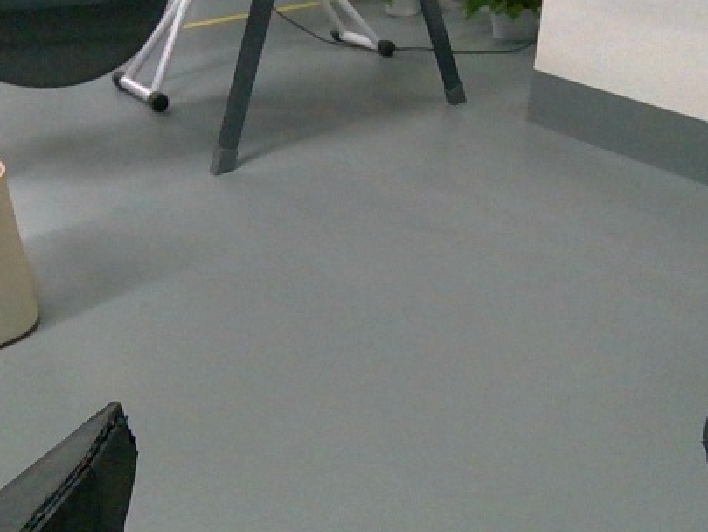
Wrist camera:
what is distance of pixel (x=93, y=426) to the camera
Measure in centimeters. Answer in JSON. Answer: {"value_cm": 8.9}
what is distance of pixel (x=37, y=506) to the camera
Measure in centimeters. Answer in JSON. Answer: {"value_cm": 7.6}
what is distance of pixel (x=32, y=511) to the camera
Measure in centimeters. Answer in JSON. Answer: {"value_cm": 7.5}
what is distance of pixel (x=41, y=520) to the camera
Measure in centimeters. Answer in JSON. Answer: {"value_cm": 7.5}
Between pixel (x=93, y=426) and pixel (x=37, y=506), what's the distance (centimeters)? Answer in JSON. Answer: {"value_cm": 1.4}
